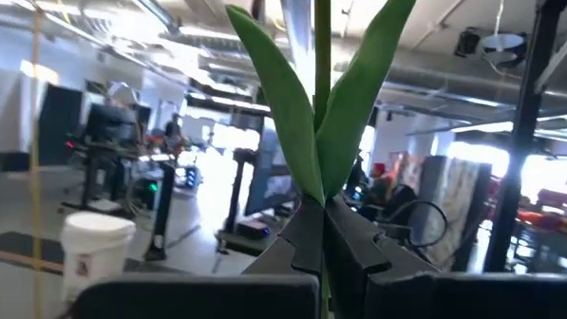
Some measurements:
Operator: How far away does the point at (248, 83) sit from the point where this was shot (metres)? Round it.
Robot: Estimated at 5.8 meters.
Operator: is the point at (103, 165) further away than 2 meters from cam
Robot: Yes
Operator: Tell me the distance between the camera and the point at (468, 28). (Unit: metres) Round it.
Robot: 3.5 meters from the camera.
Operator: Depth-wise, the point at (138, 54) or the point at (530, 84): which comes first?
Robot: The point at (530, 84).
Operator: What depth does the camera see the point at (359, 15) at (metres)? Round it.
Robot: The camera is 3.8 meters from the point at (359, 15).
